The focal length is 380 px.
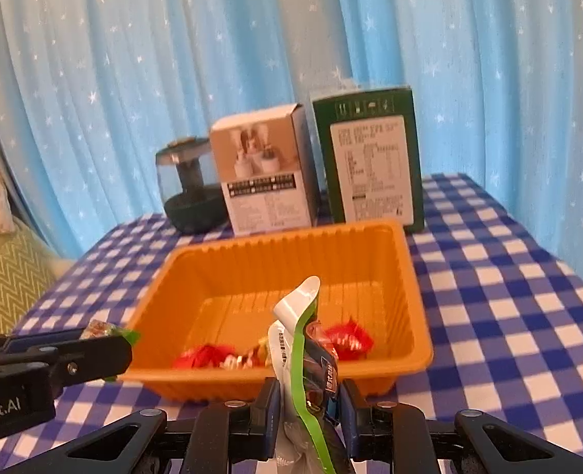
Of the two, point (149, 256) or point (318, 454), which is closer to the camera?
point (318, 454)

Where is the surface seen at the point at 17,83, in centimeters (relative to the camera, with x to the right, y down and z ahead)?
(-101.5, -61.7, 108.6)

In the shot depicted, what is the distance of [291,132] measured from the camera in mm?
559

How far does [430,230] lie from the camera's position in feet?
1.72

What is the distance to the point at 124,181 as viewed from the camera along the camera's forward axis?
109.8 cm

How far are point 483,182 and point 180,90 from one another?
2.420 ft

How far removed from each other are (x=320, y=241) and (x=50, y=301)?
0.49m

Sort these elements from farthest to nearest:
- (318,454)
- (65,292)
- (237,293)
1. (65,292)
2. (237,293)
3. (318,454)

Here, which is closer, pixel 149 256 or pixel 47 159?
pixel 149 256

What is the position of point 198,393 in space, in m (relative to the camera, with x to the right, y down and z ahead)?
(-0.083, 0.134, 0.310)

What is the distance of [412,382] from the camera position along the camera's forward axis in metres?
0.30

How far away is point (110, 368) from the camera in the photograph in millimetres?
149

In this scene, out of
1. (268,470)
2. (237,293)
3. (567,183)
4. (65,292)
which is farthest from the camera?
(567,183)

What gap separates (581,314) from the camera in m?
0.31

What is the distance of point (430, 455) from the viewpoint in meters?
0.06

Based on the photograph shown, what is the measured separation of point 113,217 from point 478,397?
4.011 feet

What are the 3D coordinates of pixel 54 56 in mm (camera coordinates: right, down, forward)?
(-773, -626, 994)

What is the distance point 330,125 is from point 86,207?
3.638 feet

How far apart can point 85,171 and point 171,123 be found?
443 millimetres

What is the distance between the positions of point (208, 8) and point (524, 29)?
2.199 feet

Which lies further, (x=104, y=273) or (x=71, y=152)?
(x=71, y=152)

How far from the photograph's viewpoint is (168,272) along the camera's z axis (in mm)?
426

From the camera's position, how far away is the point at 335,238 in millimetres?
425
